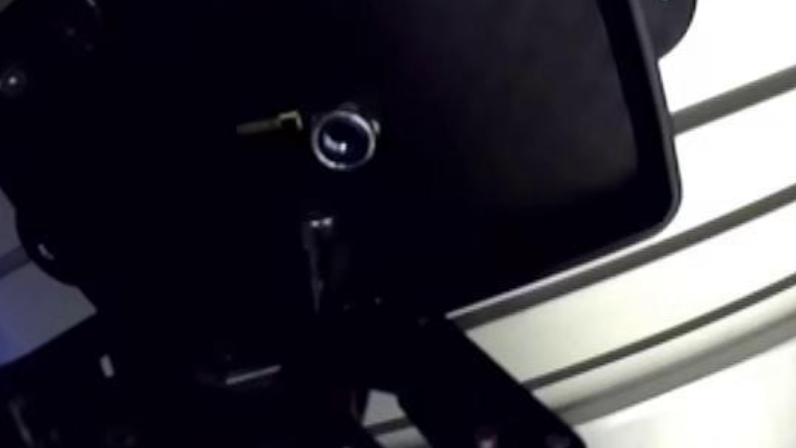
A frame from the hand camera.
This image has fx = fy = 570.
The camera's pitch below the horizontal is 57 deg.
